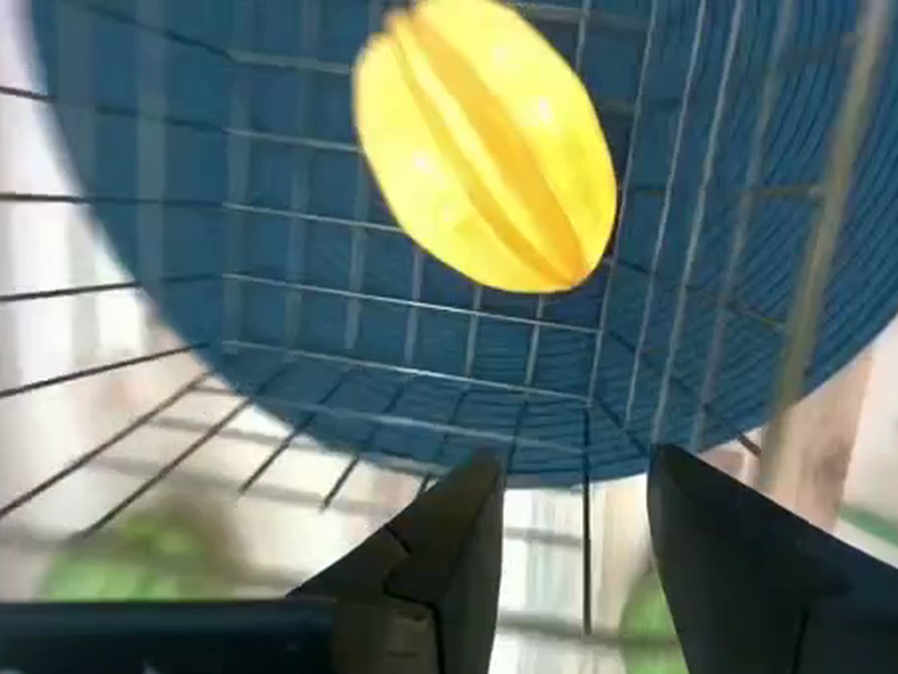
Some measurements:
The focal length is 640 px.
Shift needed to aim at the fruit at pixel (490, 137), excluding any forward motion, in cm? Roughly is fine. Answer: left 2 centimeters / up 5 centimeters
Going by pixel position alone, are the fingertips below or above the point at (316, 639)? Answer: above
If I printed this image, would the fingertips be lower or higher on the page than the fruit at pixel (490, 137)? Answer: lower
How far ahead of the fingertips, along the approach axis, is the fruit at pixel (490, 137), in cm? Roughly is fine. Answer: around 10 centimeters
